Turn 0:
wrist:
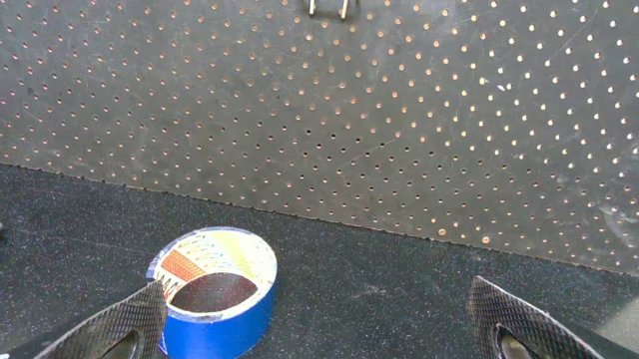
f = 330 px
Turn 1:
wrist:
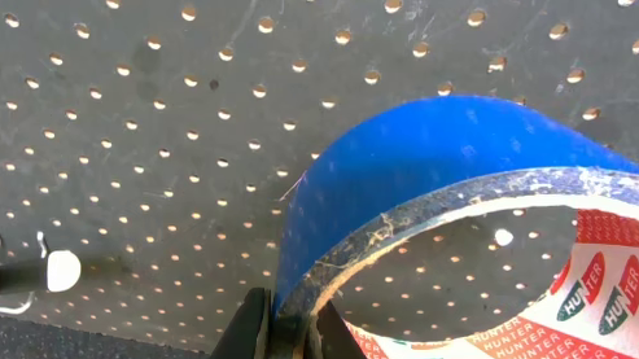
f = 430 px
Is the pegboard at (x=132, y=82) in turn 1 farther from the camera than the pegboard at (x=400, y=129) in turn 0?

no

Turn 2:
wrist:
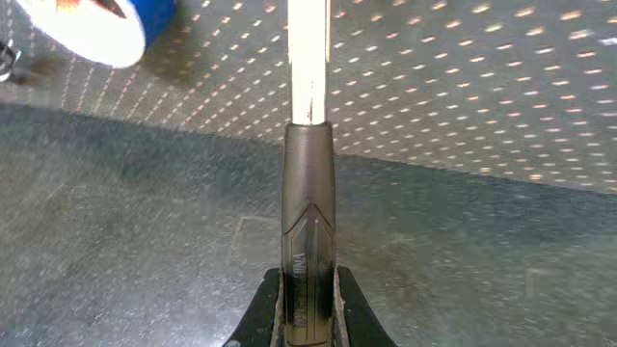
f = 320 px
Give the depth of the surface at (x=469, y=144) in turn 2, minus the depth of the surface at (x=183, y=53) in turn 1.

6.4 in

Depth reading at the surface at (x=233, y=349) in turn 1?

about 2.8 in

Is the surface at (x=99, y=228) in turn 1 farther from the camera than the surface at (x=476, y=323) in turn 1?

no

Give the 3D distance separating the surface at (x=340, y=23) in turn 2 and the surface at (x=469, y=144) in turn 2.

about 7.0 in

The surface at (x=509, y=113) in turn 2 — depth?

about 10.3 in

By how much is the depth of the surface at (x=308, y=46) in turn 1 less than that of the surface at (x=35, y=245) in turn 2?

8.5 in

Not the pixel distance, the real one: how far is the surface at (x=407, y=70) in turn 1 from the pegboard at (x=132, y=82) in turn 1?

about 4.0 in

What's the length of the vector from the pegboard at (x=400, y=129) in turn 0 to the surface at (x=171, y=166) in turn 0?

about 10.1 in

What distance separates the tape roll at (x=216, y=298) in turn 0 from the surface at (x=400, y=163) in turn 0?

about 8.5 in

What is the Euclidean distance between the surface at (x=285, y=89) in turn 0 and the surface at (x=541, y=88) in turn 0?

about 9.3 in

